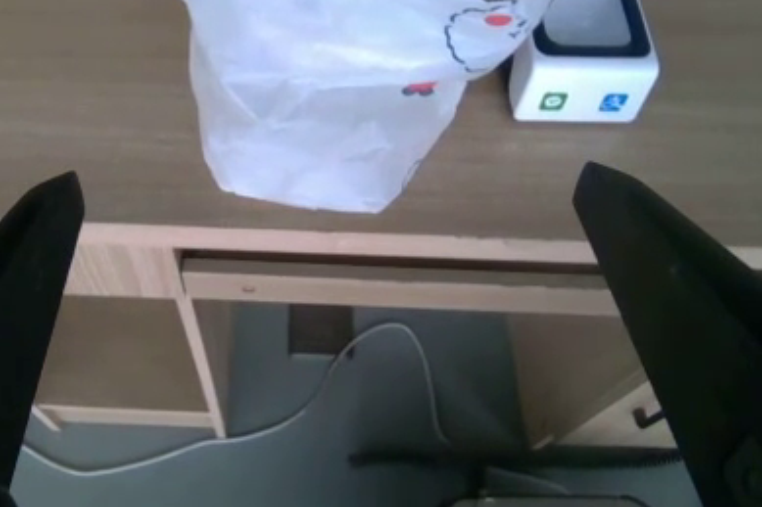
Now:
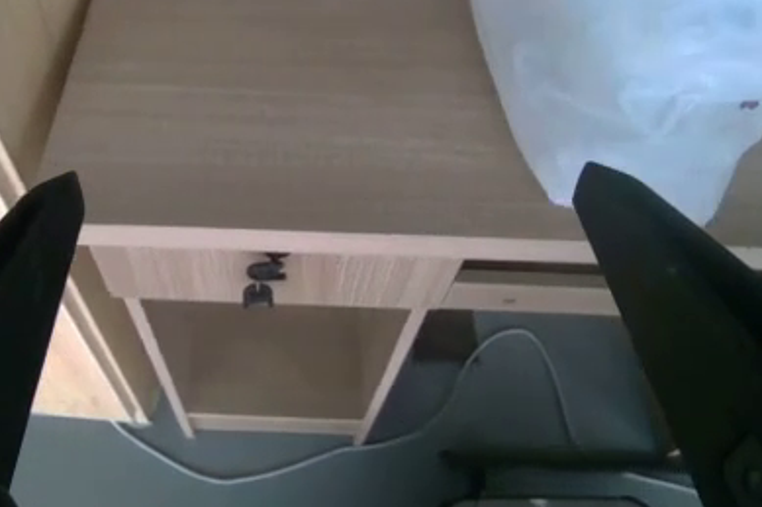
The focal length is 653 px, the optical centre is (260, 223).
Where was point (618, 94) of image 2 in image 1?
[223, 79]
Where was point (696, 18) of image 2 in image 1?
[265, 2]
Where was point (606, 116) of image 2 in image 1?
[225, 101]
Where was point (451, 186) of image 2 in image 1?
[141, 174]
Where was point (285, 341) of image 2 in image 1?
[147, 334]
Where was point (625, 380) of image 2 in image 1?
[498, 375]
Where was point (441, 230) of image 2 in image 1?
[116, 216]
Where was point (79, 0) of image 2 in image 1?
out of view
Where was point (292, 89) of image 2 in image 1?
[16, 79]
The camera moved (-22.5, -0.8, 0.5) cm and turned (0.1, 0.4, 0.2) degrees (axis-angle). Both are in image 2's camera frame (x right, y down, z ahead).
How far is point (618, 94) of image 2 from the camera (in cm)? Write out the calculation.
In image 1: (223, 79)
Lens distortion: small
With the camera's turn undone = (223, 79) rotated by (-0.1, -0.4, -0.2) degrees = (218, 80)
Shift in x = 218 − 618 = -400 px
Pixels from centre = 218 − 260 = -42 px
Depth = (focal length × move right − pixels from centre × move ahead) ÷ shift = (653 × (-22.5) − (-42) × 0.5) ÷ (-400) = (-14692.5 − (-21)) ÷ (-400) = -14671.5 ÷ (-400) = 36.7 cm
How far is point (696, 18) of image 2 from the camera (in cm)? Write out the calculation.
In image 1: (265, 2)
Lens distortion: small
With the camera's turn undone = (265, 2) rotated by (-0.1, -0.4, -0.2) degrees = (260, 3)
Shift in x = 260 − 696 = -436 px
Pixels from centre = 260 − 260 = 0 px
Depth = (focal length × move right − pixels from centre × move ahead) ÷ shift = (653 × (-22.5) − 0 × 0.5) ÷ (-436) = (-14692.5 − 0) ÷ (-436) = -14692.5 ÷ (-436) = 33.7 cm
